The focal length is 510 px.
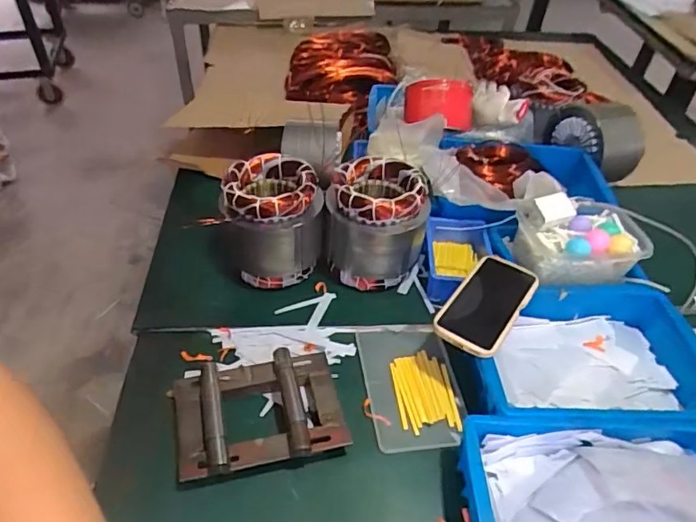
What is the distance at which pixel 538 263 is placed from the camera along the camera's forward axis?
29.27 inches

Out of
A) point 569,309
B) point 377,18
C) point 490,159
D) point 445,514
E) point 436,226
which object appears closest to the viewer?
point 445,514

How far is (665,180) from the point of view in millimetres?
1061

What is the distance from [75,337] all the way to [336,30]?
4.488ft

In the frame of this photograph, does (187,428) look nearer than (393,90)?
Yes

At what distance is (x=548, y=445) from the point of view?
1.922 feet

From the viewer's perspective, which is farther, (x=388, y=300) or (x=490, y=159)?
(x=490, y=159)

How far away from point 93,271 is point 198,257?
1405 mm

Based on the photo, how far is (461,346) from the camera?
2.051 feet

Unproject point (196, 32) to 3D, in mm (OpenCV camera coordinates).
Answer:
(-502, -757, 1659)

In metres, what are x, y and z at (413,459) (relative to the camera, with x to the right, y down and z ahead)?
(0.078, 0.238, 0.619)

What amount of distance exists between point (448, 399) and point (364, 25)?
1.247 m

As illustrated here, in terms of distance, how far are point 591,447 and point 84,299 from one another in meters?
1.817

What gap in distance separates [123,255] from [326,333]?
1531mm

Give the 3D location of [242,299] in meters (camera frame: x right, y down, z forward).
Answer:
(-0.164, 0.059, 0.782)

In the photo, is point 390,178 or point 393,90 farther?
point 393,90

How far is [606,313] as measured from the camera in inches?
29.30

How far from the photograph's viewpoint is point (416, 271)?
82.0 cm

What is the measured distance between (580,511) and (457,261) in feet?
1.406

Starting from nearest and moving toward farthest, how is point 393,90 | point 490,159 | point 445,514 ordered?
point 445,514 < point 490,159 < point 393,90

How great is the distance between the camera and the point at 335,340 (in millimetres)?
735

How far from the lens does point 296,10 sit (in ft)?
5.087

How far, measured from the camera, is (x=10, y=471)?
301 millimetres
